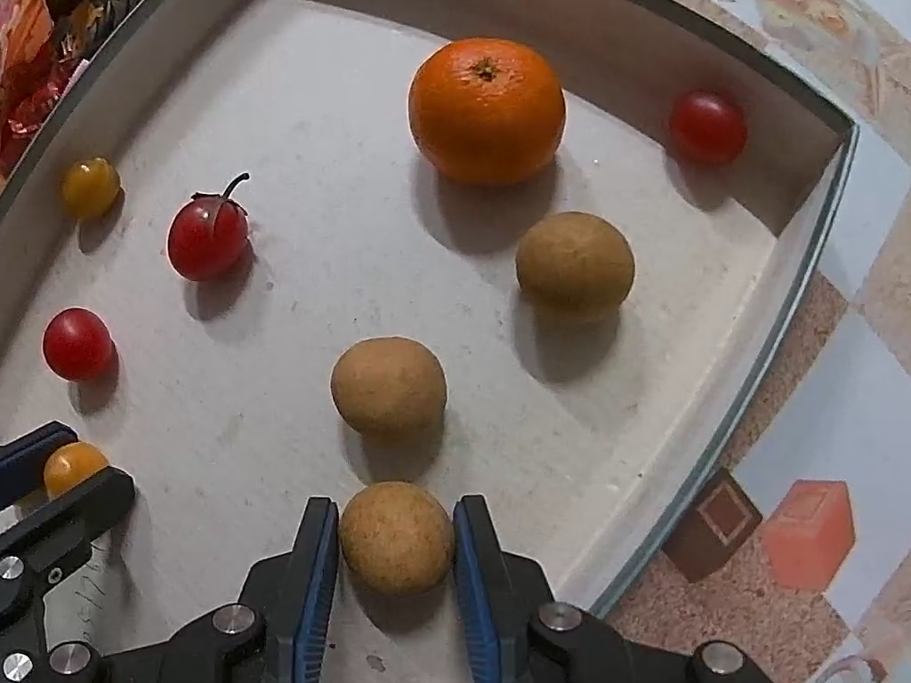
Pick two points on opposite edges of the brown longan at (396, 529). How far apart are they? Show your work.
Physical span ≈ 2.5 cm
Edges: (396, 481), (396, 597)
Span in pixels = 597 - 481 = 116 px
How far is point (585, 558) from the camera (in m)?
0.119
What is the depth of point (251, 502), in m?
0.140
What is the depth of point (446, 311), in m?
0.135
